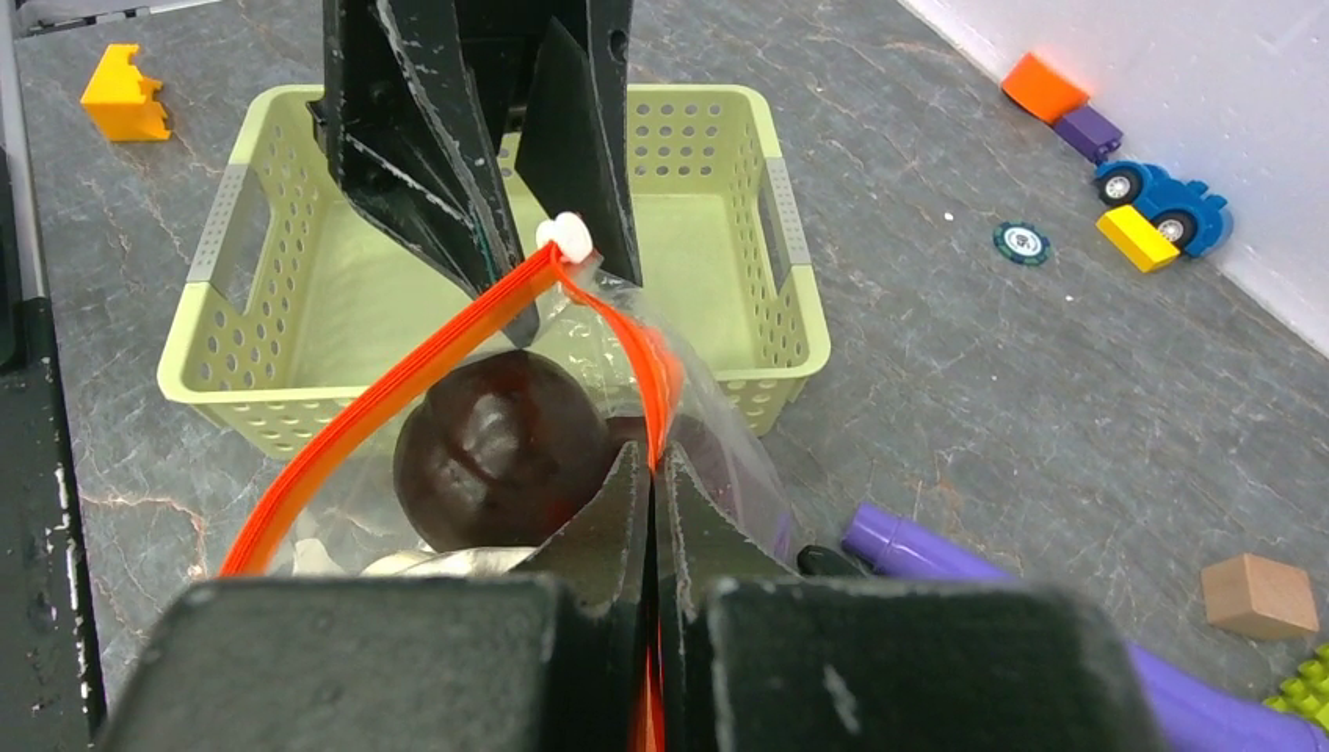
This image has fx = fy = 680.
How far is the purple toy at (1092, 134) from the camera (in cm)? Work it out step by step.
Actual size ≈ 4.6 cm
Opposite edges: (1066, 114), (1113, 151)
Size in the image = √((1113 − 1066)² + (151 − 114)²) = 60 px
Depth = focal length × actual size ÷ size in the image = 680 × 4.6 ÷ 60 = 52.1 cm
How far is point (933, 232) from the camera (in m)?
0.476
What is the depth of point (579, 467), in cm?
18.2
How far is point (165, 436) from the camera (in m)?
0.356
